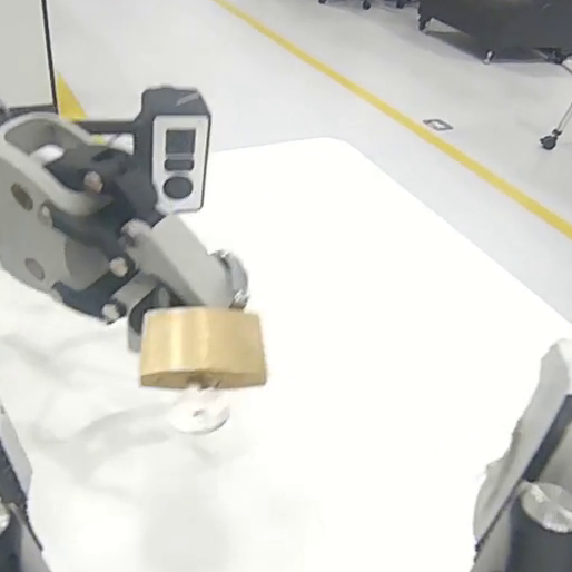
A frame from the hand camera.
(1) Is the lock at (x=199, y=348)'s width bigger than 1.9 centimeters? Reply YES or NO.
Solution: YES
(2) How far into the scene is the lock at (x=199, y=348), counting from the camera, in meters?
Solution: 0.197 meters
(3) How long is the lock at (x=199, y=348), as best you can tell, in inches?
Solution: 1.9 inches
